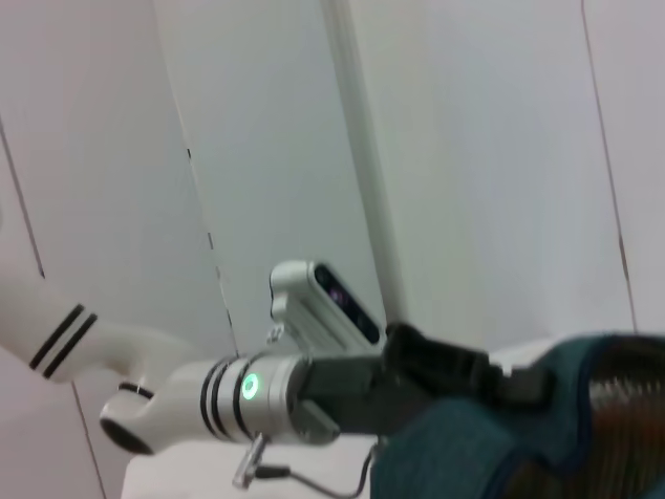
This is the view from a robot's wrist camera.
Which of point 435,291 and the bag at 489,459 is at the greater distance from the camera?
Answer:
Point 435,291.
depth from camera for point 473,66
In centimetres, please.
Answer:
85 centimetres.
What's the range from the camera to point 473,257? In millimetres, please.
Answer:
993 millimetres.
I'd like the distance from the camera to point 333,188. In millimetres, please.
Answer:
1379 millimetres.
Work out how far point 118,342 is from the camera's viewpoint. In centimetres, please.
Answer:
45 centimetres.
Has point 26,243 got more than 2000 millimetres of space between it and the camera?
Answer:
No.
